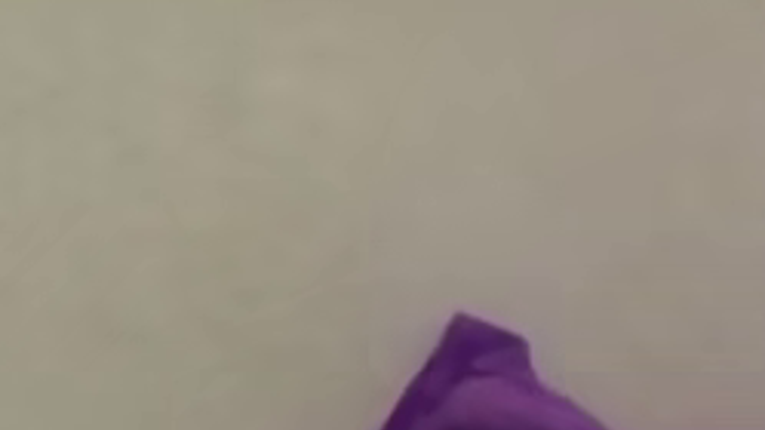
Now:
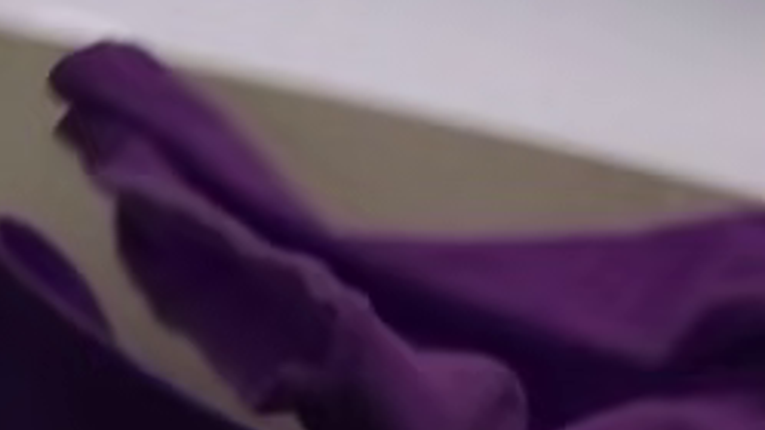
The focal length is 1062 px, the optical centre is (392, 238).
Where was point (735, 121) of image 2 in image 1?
out of view
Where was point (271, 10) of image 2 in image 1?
out of view
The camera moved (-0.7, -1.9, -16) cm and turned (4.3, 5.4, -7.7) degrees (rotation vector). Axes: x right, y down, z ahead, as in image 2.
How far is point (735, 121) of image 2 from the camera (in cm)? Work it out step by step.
Match in image 1: out of view, so can't triangulate
Depth ≈ 69.3 cm
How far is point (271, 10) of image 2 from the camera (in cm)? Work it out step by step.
Match in image 1: out of view, so can't triangulate
Depth ≈ 58.5 cm
